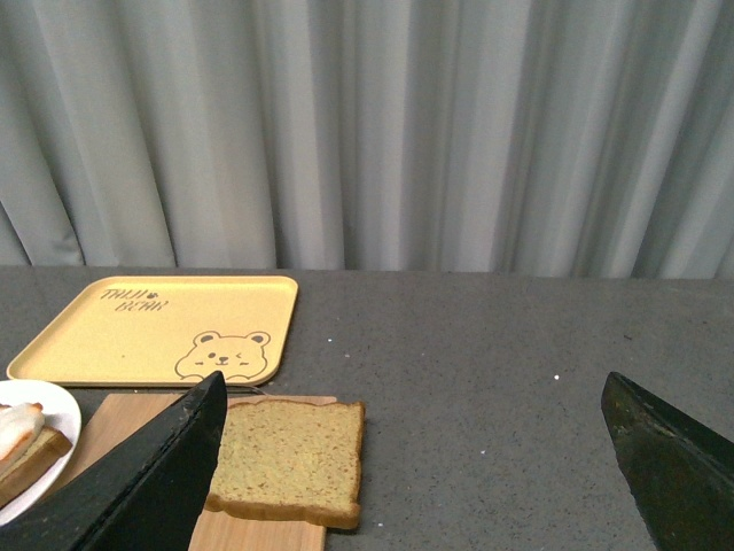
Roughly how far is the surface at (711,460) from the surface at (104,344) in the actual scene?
Approx. 0.628m.
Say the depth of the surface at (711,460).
Approx. 0.071m.
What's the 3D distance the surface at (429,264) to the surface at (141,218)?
Approx. 0.458m.
